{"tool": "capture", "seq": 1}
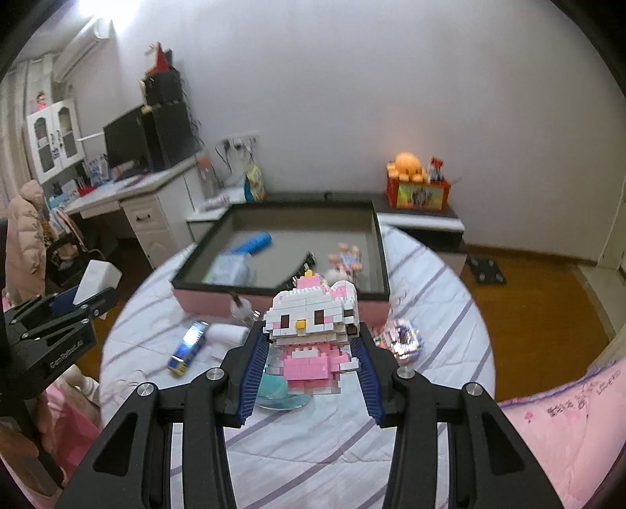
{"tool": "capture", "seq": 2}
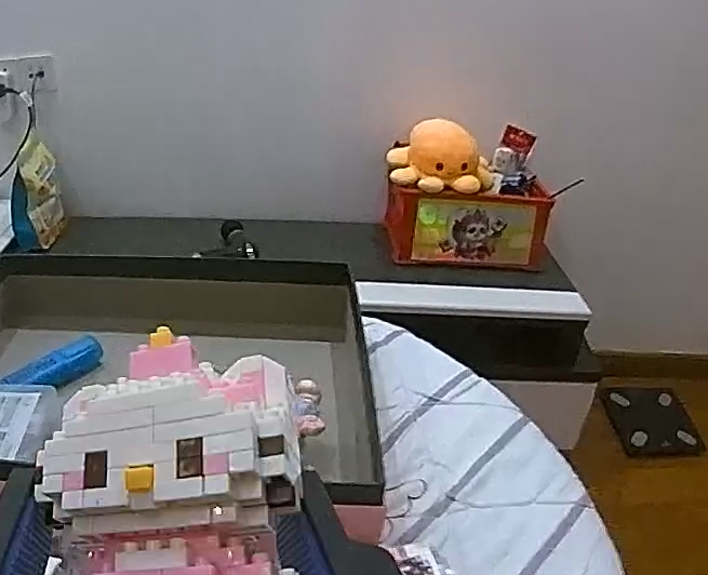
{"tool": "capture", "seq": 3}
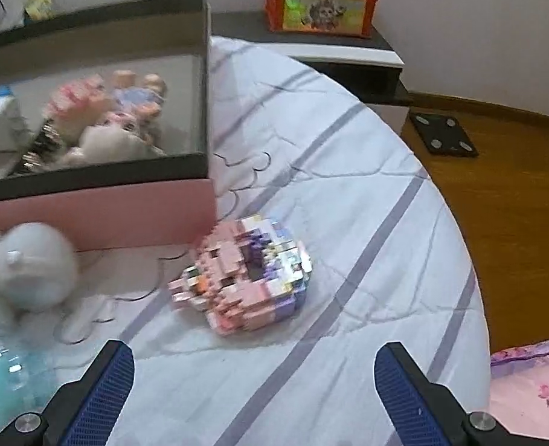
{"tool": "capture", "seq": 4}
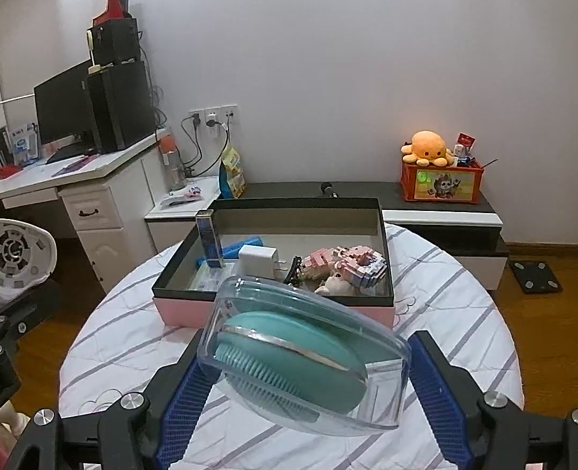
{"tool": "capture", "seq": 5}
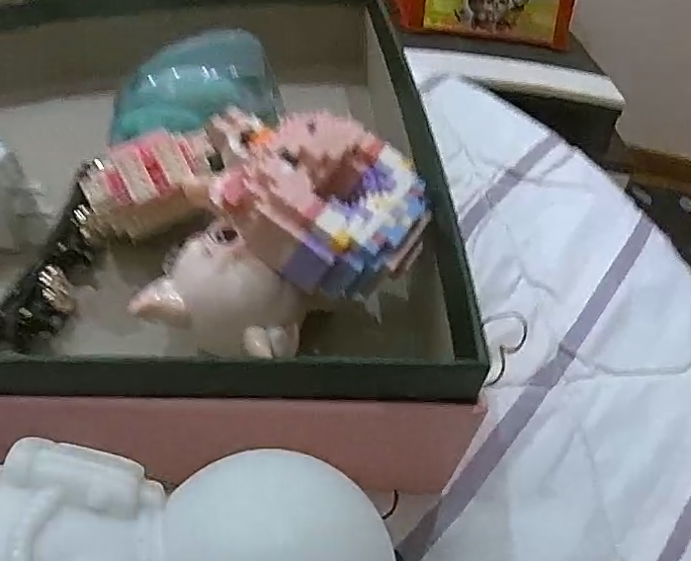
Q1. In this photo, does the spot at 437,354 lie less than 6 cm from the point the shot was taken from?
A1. No.

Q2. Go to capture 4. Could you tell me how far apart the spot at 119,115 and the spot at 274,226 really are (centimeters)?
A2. 105 cm.

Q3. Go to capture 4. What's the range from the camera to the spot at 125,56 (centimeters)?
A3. 114 cm.

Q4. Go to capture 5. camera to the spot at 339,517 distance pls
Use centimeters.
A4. 8 cm.

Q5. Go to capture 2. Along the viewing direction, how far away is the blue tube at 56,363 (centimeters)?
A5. 42 cm.

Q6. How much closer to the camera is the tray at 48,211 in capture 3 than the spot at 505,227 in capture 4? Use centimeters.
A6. 130 cm.

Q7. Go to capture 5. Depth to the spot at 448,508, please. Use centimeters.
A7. 16 cm.

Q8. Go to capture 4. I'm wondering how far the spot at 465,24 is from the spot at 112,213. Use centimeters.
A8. 162 cm.

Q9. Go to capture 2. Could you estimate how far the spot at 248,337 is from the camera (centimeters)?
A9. 50 cm.

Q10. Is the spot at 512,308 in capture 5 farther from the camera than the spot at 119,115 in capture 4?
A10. No.

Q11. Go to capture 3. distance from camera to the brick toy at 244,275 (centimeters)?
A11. 16 cm.

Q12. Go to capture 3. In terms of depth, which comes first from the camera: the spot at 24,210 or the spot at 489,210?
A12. The spot at 24,210.

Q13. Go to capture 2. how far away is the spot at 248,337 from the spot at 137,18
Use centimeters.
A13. 104 cm.

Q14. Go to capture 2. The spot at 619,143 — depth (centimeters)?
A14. 149 cm.

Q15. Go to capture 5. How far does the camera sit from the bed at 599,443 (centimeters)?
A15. 18 cm.

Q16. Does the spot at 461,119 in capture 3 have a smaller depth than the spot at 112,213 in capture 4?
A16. No.

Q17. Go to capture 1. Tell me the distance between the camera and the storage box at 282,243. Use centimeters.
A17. 42 cm.

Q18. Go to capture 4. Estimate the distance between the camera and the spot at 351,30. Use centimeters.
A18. 115 cm.

